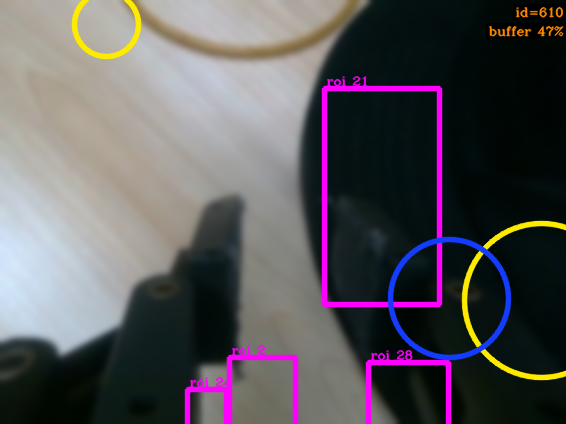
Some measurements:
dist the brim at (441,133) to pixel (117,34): 17.6 cm.
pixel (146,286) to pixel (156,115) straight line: 14.4 cm.
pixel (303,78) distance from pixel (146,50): 8.6 cm.
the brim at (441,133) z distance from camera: 19.4 cm.
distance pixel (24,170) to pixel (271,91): 13.0 cm.
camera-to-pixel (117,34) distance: 20.0 cm.
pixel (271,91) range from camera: 20.7 cm.
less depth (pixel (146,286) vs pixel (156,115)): Pixel (146,286).
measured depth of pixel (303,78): 21.2 cm.
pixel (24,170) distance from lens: 17.4 cm.
